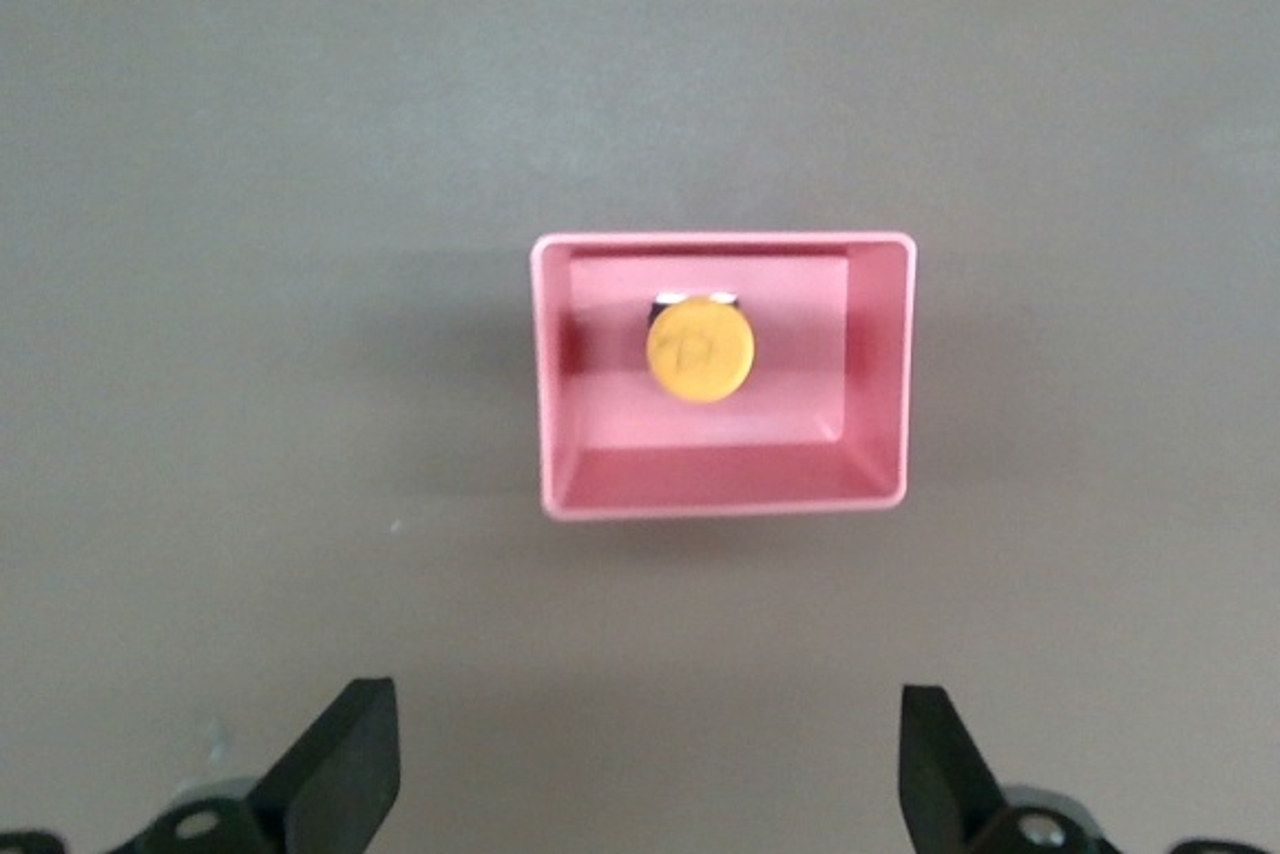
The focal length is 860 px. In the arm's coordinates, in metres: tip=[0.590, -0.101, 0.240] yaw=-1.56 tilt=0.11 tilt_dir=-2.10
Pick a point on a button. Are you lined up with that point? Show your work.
Button: pixel (701, 355)
Going straight down, the gripper lands at: (634, 435)
Offset right in the picture ≈ 0.025 m
Offset up in the picture ≈ 0.048 m
Picture right, in the arm's axes = (cos(yaw), sin(yaw)) = (cos(-1.56), sin(-1.56)) = (0.011, -1.000)
Picture up, in the arm's axes = (-sin(yaw), cos(yaw)) = (1.000, 0.011)
Move = offset right · picture right + offset up · picture up = 0.025 · (0.011, -1.000) + 0.048 · (1.000, 0.011) = (0.048, -0.024) m
Goal = tip + move = (0.590, -0.101) + (0.048, -0.024) = (0.638, -0.125) m
Distance to move = √(0.048² + (-0.024)²) = 0.054 m
Lined up (within 0.02 m)? 0.054 ≥ 0.02, so no
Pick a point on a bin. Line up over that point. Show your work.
Bin: pixel (719, 244)
Going straight down, the gripper lands at: (634, 435)
Offset right in the picture ≈ 0.035 m
Offset up in the picture ≈ 0.087 m
Picture right, in the arm's axes = (cos(yaw), sin(yaw)) = (cos(-1.56), sin(-1.56)) = (0.011, -1.000)
Picture up, in the arm's axes = (-sin(yaw), cos(yaw)) = (1.000, 0.011)
Move = offset right · picture right + offset up · picture up = 0.035 · (0.011, -1.000) + 0.087 · (1.000, 0.011) = (0.087, -0.034) m
Goal = tip + move = (0.590, -0.101) + (0.087, -0.034) = (0.677, -0.135) m
Distance to move = √(0.087² + (-0.034)²) = 0.093 m
Lined up to begin with (within 0.02 m)? 0.093 ≥ 0.02, so no
